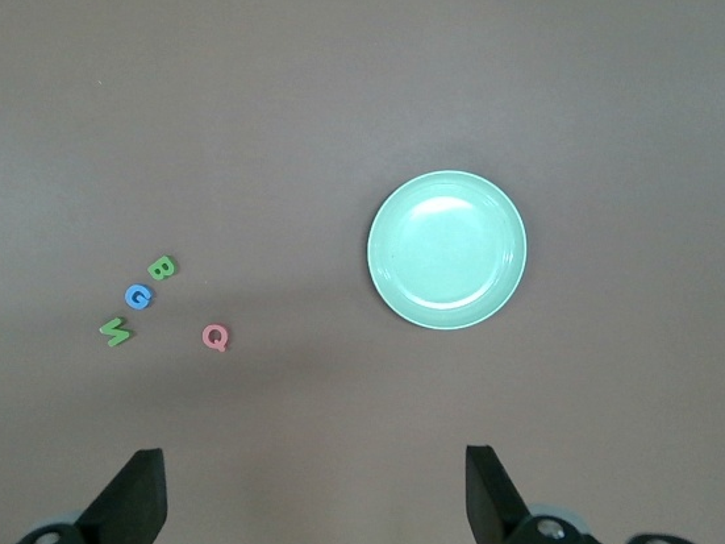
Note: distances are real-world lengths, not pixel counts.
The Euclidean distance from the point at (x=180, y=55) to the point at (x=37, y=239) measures 299 millimetres.
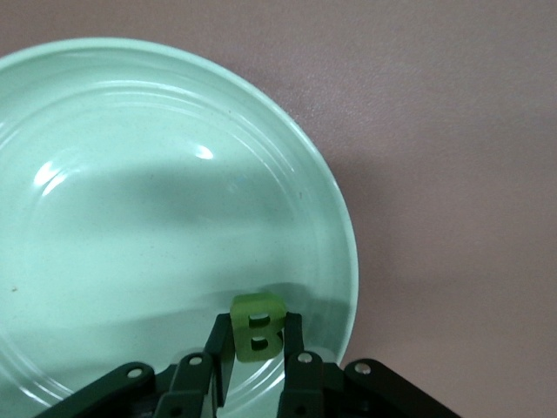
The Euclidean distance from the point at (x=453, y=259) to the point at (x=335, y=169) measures 77 millimetres.
